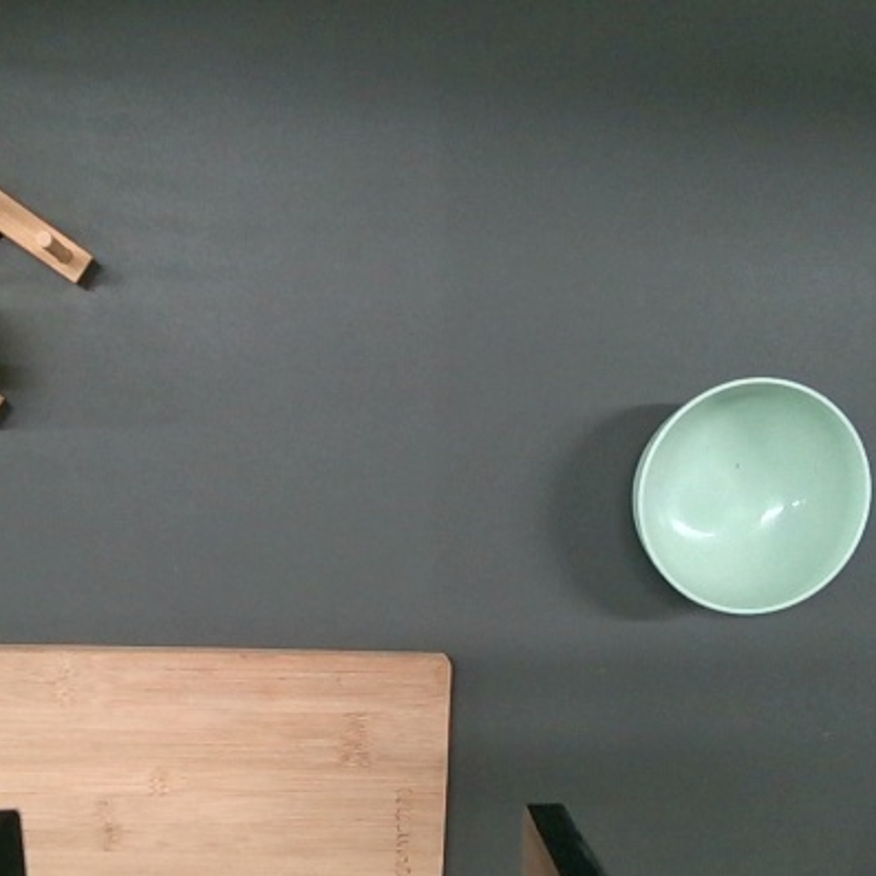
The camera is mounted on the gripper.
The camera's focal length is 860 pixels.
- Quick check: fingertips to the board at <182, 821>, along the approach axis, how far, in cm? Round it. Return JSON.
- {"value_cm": 36}
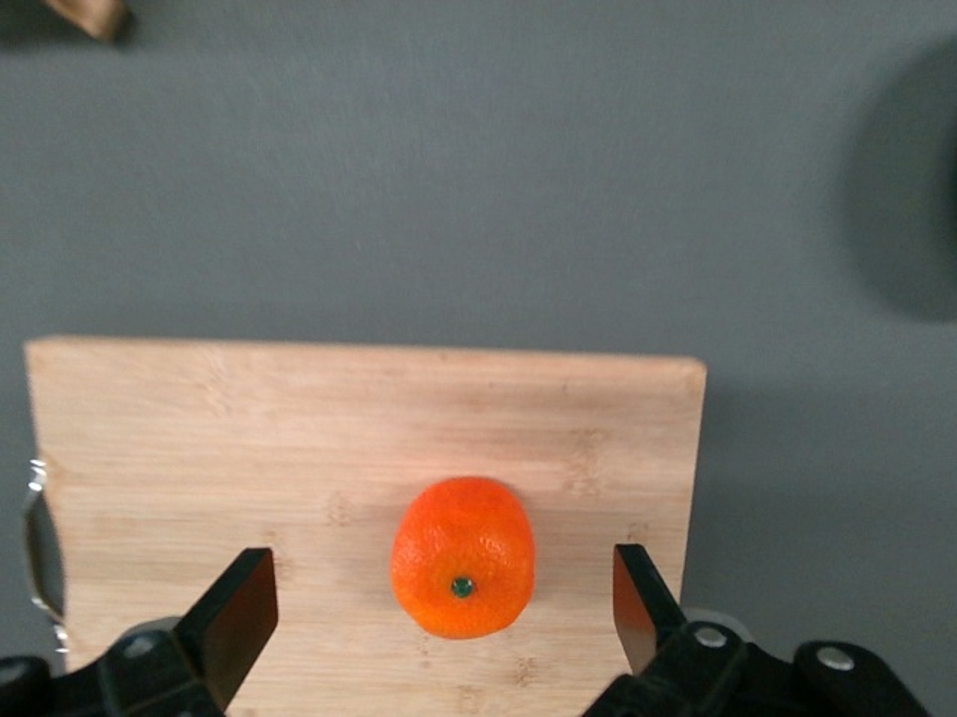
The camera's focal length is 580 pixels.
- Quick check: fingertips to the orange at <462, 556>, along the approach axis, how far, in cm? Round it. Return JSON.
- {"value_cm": 8}
